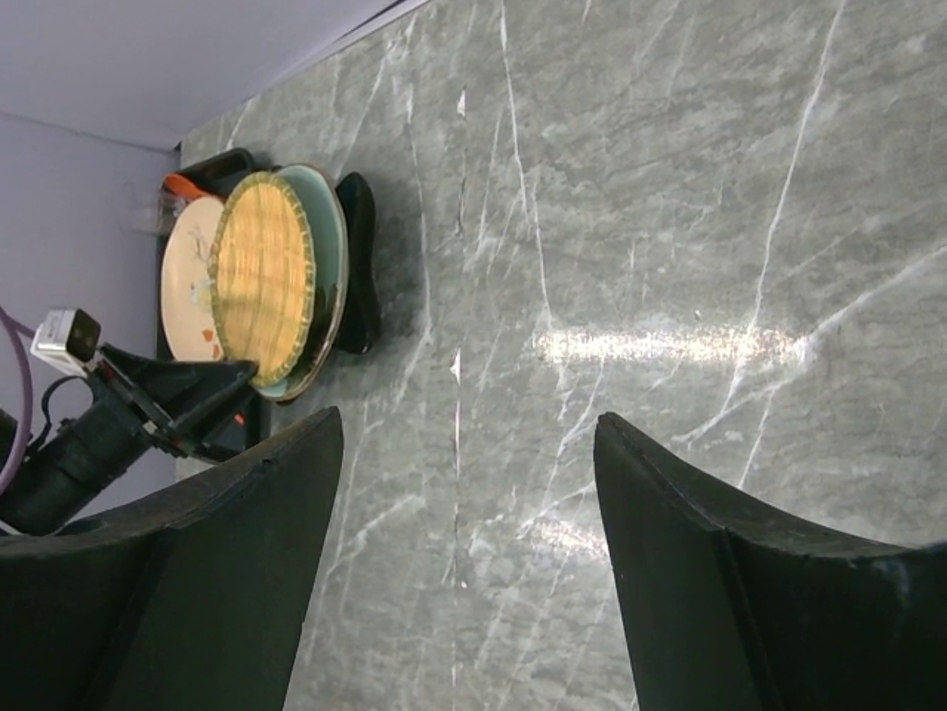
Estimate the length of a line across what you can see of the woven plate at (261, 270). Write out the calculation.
Real size ≈ 18.4 cm
Edge pixels: (255, 174), (271, 384)
Size in the image = √((271 - 255)² + (384 - 174)²) = 211 px
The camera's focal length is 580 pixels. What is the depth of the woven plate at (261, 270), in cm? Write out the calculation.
Distance from the camera = focal length · real size / size in the image = 580 · 18.4 / 211 = 50.6 cm
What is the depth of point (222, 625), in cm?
8.4
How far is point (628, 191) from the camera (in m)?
0.347
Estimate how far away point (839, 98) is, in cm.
27.6
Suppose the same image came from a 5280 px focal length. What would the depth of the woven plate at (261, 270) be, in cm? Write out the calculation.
Distance from the camera = focal length · real size / size in the image = 5280 · 18.4 / 211 = 460.4 cm
